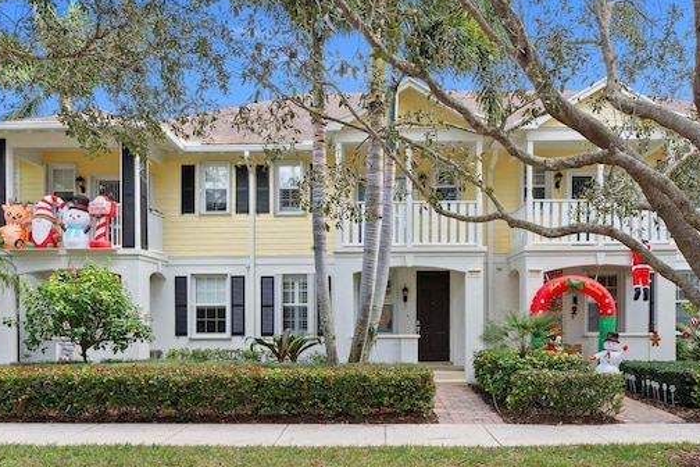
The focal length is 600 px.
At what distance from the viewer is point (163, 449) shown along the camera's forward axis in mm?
7322

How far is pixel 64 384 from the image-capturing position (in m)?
9.16

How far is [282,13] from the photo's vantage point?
21.1 ft

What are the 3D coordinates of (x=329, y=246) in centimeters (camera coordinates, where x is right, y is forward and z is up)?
(-52, 1569, -34)

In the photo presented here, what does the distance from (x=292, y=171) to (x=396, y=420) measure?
8.70 m

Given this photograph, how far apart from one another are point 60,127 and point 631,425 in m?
13.2

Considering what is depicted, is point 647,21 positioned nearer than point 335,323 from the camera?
Yes

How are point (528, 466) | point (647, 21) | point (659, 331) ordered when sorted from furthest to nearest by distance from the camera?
point (659, 331), point (647, 21), point (528, 466)

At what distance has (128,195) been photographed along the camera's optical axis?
47.8 ft

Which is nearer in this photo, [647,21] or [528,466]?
[528,466]

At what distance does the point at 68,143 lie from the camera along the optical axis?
1475 centimetres

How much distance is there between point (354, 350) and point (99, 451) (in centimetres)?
488

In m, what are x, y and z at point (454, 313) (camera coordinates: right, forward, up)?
(2.75, 15.72, -2.09)

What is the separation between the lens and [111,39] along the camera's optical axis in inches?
283

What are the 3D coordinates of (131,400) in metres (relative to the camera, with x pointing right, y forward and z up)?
(-3.29, 9.13, -2.52)

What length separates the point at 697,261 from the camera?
247 inches

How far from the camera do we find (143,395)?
29.9 ft

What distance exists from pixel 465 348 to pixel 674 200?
329 inches

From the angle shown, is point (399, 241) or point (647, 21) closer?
point (647, 21)

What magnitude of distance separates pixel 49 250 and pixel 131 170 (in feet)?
8.86

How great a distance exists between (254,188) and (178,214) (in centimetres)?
220

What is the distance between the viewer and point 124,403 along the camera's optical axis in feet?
30.0

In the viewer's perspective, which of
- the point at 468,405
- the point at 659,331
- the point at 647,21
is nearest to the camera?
the point at 647,21
